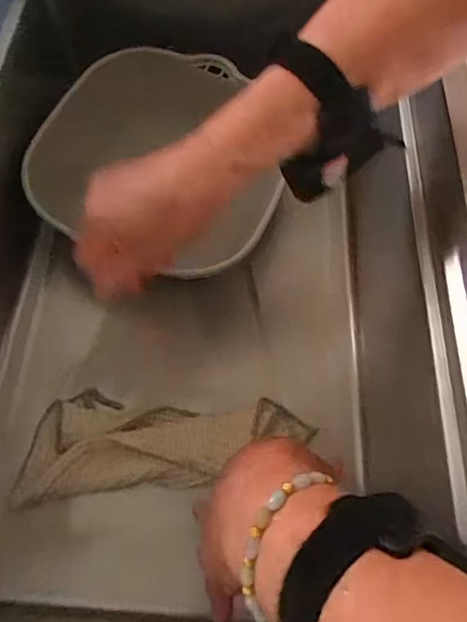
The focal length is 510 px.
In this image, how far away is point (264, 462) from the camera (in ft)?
0.886

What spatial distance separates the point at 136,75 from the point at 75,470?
390 mm

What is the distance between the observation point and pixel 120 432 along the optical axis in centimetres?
44.7

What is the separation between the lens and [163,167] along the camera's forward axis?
29.0 cm

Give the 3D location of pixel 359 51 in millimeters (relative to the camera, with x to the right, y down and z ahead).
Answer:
(73, -152, 276)

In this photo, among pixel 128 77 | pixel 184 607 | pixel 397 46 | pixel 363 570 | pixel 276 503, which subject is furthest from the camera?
pixel 128 77

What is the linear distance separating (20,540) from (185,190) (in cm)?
32.0

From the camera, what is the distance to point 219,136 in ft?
0.922

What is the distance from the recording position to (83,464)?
0.451m

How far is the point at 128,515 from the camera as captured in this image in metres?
0.448

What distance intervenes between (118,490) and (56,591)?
0.079m

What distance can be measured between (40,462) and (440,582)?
1.147 feet

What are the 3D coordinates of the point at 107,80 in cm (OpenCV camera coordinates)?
(-13.7, -25.0, 50.7)

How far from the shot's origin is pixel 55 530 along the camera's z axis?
1.449ft

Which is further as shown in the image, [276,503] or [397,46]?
[397,46]

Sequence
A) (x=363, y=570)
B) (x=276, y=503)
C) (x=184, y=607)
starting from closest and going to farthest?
(x=363, y=570) → (x=276, y=503) → (x=184, y=607)

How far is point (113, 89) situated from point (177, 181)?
0.299 m

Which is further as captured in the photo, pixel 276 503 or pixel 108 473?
pixel 108 473

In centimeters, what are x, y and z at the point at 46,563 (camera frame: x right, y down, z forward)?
(-14.6, 18.9, 43.1)

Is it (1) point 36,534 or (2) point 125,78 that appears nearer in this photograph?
(1) point 36,534

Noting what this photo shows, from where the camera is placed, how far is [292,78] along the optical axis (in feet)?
0.889

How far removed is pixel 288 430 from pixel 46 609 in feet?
0.743

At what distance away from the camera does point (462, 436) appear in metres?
0.319
